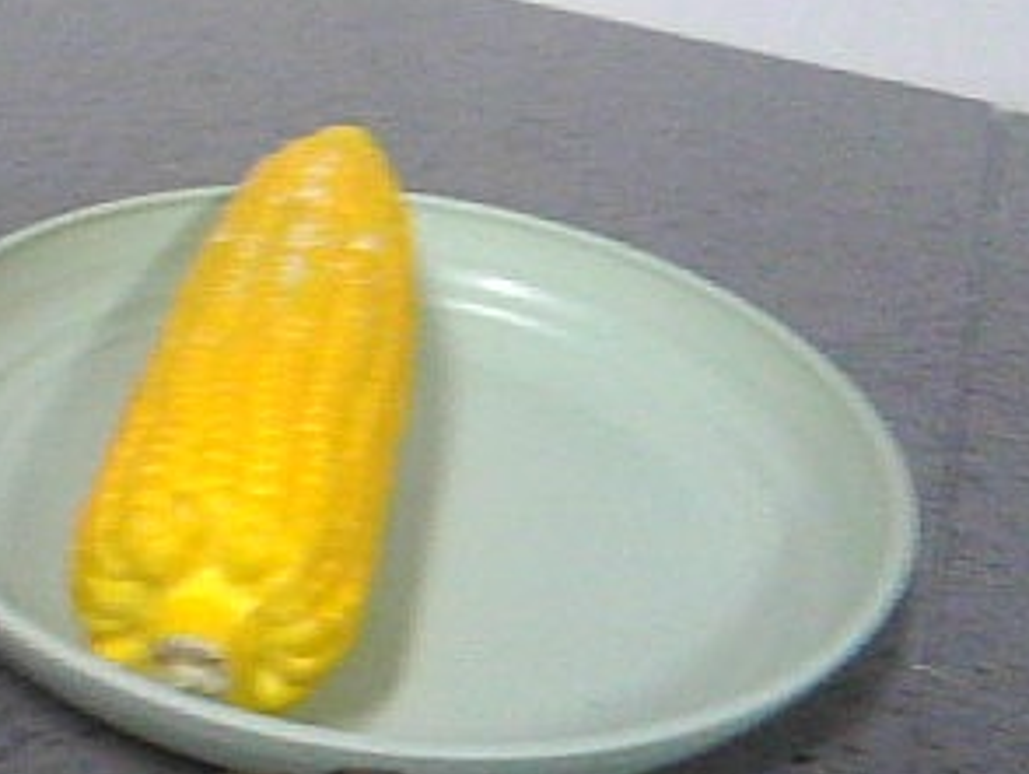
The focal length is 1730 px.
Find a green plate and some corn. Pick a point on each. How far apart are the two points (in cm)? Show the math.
Green plate: at (652, 513), depth ≈ 34.4 cm
Corn: at (232, 520), depth ≈ 26.2 cm
Gap across the image ≈ 7.9 cm
Depth gap = 34.4 - 26.2 = 8.2 cm
Distance = √(gap across the image² + depth gap²) = √(7.9² + 8.2²) = 11.4 cm
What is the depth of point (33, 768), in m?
0.27
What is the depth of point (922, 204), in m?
0.52
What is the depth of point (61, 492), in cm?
32.5
